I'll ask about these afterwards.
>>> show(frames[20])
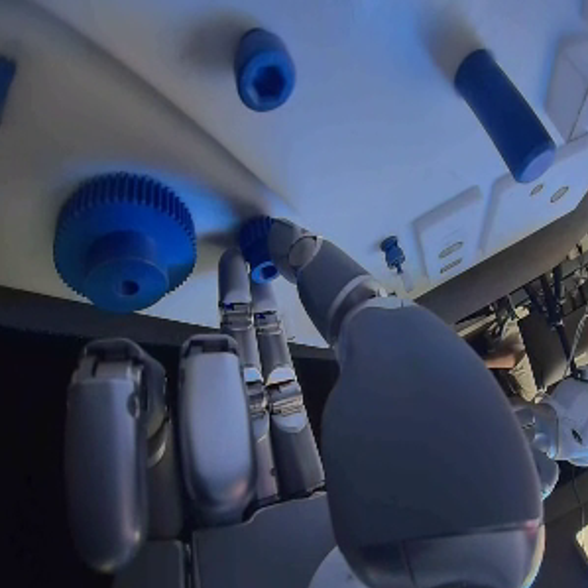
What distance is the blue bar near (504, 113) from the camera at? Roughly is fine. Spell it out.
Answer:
Six centimetres.
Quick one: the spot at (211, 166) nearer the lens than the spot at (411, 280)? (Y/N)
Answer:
Y.
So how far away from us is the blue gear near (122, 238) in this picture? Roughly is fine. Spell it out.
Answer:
Nine centimetres.
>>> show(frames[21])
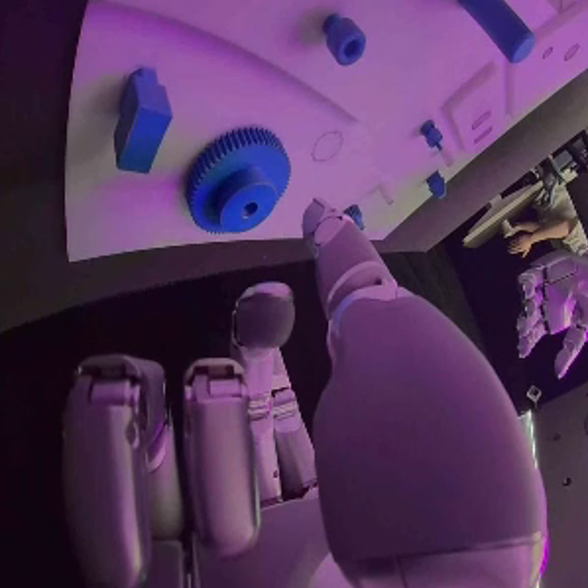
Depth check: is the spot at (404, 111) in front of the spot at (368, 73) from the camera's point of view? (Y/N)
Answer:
N.
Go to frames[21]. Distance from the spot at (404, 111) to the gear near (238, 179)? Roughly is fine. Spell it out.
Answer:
Thirteen centimetres.
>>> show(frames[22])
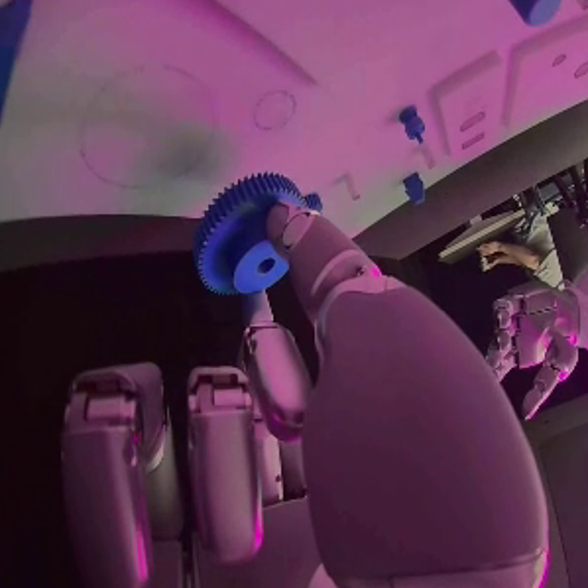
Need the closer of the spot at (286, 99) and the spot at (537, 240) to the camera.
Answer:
The spot at (286, 99).
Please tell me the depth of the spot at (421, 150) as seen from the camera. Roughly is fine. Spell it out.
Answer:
Twenty-two centimetres.
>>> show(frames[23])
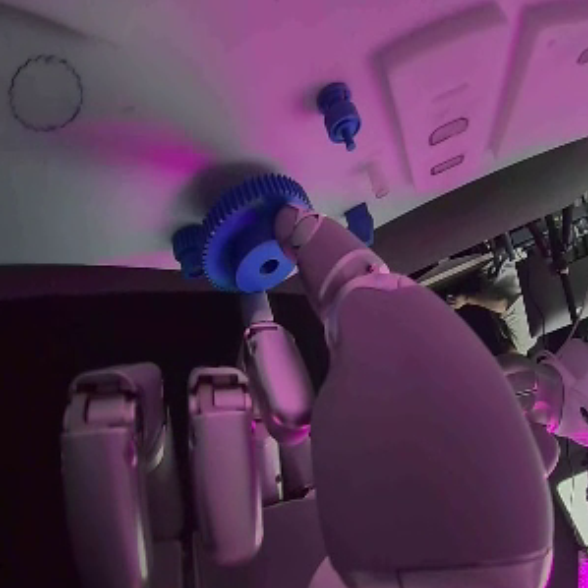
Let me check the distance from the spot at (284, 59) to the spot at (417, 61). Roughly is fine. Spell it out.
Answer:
Five centimetres.
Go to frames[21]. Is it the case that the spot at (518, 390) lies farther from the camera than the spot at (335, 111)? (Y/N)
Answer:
Y.
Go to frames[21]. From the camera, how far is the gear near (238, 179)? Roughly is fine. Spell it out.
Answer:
Thirteen centimetres.
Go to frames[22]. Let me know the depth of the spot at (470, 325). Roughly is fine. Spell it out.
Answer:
Two hundred forty centimetres.
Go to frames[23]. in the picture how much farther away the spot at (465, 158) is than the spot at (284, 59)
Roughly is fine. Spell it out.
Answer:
Eight centimetres.
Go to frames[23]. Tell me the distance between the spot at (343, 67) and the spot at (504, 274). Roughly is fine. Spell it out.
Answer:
One hundred sixty-eight centimetres.
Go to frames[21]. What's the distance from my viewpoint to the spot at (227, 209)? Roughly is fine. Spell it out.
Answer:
Fourteen centimetres.
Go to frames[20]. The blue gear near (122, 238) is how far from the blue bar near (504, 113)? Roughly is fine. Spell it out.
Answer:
Thirteen centimetres.
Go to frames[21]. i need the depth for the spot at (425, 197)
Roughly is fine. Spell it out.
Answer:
Thirty-four centimetres.
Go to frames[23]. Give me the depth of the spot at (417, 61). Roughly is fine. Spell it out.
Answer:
Eight centimetres.
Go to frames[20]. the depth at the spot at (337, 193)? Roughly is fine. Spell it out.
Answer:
Thirteen centimetres.
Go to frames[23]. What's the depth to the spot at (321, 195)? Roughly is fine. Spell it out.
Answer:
Seventeen centimetres.
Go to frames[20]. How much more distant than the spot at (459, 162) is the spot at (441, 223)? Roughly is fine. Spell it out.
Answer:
Four centimetres.
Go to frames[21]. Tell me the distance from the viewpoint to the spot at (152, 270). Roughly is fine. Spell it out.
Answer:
Eighteen centimetres.
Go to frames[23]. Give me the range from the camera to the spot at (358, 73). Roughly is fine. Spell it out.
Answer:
Nine centimetres.
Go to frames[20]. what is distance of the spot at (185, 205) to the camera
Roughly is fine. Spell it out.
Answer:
Eleven centimetres.
